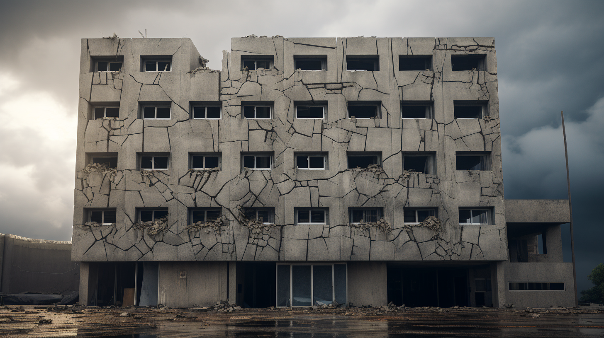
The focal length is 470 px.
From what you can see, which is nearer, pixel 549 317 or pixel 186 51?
pixel 549 317

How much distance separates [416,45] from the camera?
85.5 ft

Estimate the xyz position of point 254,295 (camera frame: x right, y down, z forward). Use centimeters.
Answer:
(-282, 746, 2777)

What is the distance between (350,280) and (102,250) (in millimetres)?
12857

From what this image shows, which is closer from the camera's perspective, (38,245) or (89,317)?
(89,317)

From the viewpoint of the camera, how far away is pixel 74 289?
3225cm

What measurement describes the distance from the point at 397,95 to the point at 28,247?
24.5 m

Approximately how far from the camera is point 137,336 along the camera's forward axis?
10.9 meters

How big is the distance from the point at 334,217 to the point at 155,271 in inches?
389

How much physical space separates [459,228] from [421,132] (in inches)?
211

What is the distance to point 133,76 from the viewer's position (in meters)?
25.7

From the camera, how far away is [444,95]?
2558cm

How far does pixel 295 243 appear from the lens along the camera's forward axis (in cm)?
2394

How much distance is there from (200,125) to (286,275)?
9131 mm

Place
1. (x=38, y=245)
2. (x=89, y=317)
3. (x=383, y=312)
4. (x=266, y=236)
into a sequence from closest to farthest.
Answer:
(x=89, y=317)
(x=383, y=312)
(x=266, y=236)
(x=38, y=245)

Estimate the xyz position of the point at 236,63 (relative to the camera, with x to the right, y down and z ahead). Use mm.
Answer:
(-3588, -5738, 25750)

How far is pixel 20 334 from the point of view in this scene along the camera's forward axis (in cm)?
1145

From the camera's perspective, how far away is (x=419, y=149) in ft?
82.3

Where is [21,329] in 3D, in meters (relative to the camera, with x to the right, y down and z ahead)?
(-7.39, 4.25, 12.44)

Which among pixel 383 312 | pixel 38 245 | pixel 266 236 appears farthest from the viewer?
pixel 38 245

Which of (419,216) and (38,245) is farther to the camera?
(38,245)

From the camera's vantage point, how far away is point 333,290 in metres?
24.1

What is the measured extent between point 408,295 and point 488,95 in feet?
48.2
